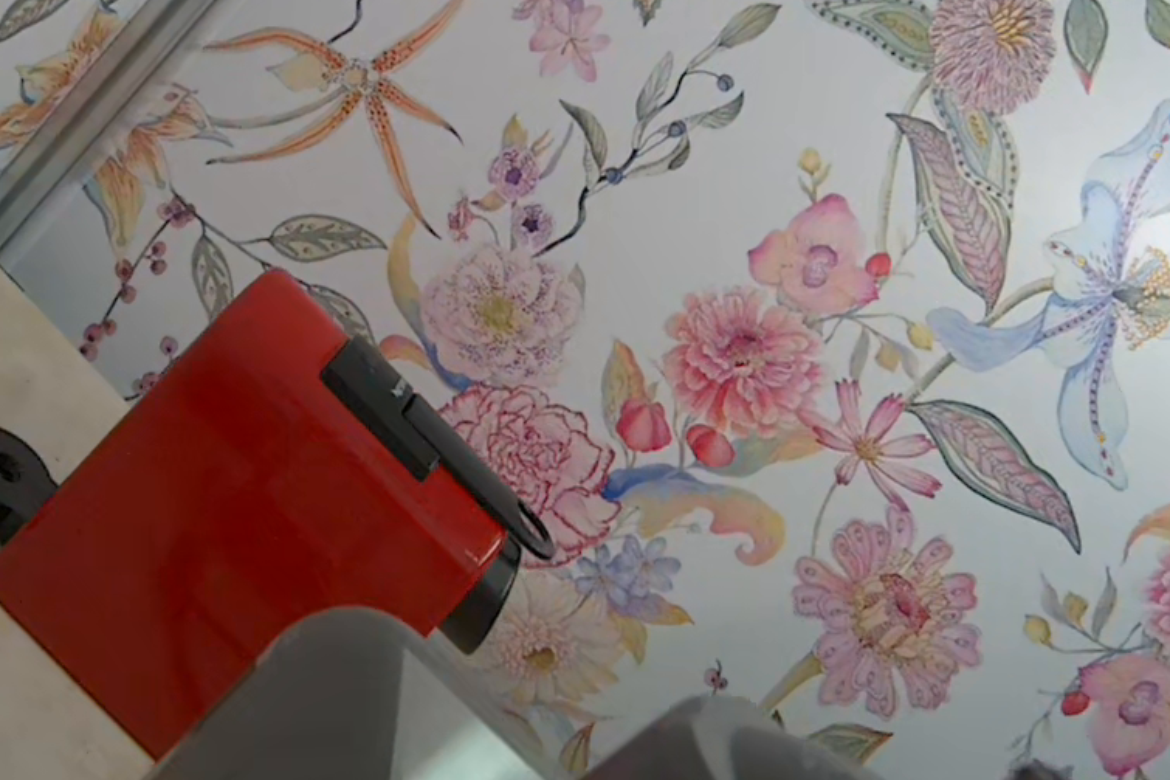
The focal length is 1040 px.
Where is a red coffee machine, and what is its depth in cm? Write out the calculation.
Pixel: (279, 490)
Edges: (117, 720), (423, 401)
Size in pixels = sqrt((423 - 117)^2 + (720 - 401)^2) = 442 px
Physical size ≈ 21.2 cm
Distance from the camera = focal length * physical size / size in pixels = 1040 * 21.2 / 442 = 49.9 cm
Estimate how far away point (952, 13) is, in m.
0.77
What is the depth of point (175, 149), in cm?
81.9
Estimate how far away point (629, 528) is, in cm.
82.1
